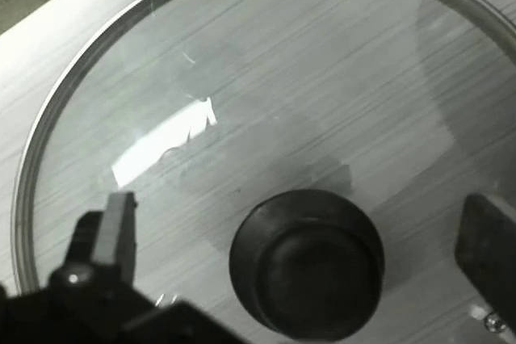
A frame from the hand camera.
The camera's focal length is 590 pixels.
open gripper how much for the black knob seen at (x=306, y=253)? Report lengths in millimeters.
It's about 58mm across.
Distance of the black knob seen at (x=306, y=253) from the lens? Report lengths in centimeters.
21.1cm.
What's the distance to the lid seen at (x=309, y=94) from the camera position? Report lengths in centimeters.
Approximately 25.6cm.
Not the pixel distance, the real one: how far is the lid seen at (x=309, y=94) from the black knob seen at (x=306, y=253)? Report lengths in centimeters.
It's about 7.6cm.
